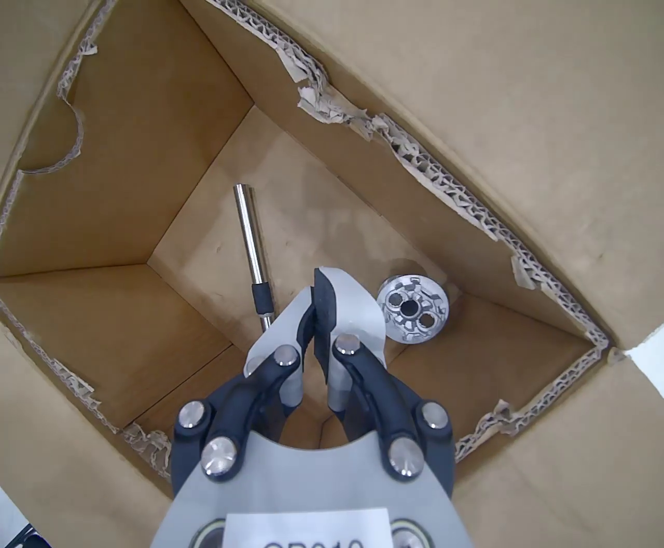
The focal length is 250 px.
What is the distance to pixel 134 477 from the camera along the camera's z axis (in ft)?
0.485

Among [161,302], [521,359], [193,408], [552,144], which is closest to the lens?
[193,408]

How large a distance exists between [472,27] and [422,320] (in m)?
0.203

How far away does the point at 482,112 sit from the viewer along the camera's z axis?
0.331ft

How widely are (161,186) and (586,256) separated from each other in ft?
1.038

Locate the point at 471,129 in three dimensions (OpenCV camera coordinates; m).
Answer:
(0.062, -0.060, 0.103)

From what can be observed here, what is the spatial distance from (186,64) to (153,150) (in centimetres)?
7.3

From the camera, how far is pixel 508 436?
0.122 metres

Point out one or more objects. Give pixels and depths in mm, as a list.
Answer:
- box (467, 103): 101 mm

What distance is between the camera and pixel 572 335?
0.125 m

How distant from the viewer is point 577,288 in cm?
10.9

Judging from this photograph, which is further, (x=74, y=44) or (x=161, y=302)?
(x=161, y=302)

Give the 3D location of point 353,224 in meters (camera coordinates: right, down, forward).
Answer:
(0.028, -0.050, 0.272)

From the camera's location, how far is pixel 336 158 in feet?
0.675

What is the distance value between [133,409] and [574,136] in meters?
0.295

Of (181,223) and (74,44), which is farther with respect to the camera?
(181,223)

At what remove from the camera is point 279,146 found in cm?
26.7

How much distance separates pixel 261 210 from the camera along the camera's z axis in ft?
0.915
